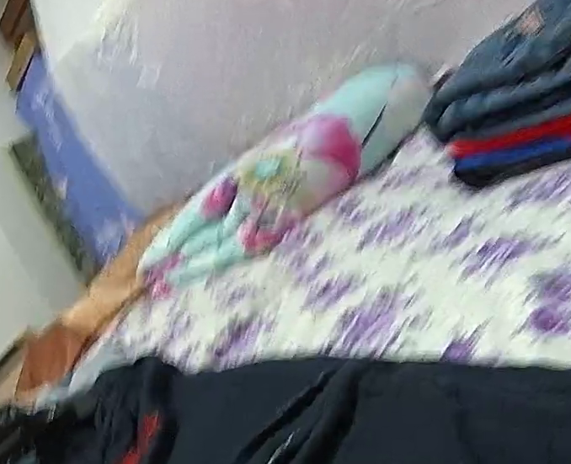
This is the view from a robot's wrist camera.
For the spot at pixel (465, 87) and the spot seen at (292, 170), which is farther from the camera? The spot seen at (292, 170)
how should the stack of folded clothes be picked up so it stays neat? support it from underneath, keep level
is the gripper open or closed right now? Can't tell, no gripper is clearly visible in this view.
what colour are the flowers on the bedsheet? purple
